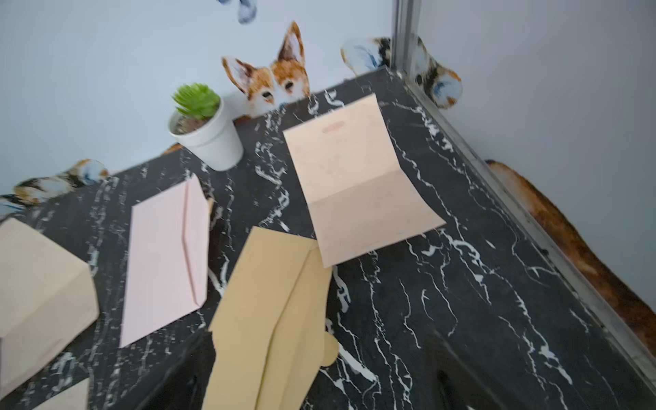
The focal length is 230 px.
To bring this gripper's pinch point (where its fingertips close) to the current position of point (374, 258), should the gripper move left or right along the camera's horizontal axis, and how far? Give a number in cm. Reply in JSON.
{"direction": "right", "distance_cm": 6.6}

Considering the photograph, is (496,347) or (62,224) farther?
(62,224)

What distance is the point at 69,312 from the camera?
33.1 cm

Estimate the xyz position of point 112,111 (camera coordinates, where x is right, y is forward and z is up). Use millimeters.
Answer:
(-366, 408, 159)

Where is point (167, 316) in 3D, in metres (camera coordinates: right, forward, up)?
(-0.191, 0.293, -0.130)

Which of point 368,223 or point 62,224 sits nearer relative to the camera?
point 368,223

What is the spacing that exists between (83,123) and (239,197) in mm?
324

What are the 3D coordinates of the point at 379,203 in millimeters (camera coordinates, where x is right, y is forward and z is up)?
(80, 302, 4)

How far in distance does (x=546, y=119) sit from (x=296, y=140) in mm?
293

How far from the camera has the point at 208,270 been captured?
1.027 feet

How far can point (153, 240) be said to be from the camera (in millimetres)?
361

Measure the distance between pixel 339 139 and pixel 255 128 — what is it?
0.624ft

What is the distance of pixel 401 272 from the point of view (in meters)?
0.258

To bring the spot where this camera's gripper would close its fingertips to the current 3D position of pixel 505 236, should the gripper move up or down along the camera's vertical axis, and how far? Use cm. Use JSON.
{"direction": "up", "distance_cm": 2.1}

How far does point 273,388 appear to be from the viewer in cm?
23.1

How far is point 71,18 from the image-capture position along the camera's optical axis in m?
0.312

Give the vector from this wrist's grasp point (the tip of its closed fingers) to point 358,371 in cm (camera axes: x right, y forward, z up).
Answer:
(3.9, 12.7, -9.8)

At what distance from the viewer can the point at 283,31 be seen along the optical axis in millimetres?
385

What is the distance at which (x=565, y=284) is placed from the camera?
0.718 ft

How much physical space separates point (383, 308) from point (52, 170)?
0.662 metres

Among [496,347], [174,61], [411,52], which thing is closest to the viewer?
[496,347]

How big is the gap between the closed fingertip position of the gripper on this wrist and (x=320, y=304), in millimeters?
167

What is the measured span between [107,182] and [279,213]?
396 mm

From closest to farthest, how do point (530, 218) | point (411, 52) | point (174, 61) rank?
point (530, 218)
point (174, 61)
point (411, 52)

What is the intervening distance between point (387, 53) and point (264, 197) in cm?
36.0

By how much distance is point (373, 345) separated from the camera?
0.229m
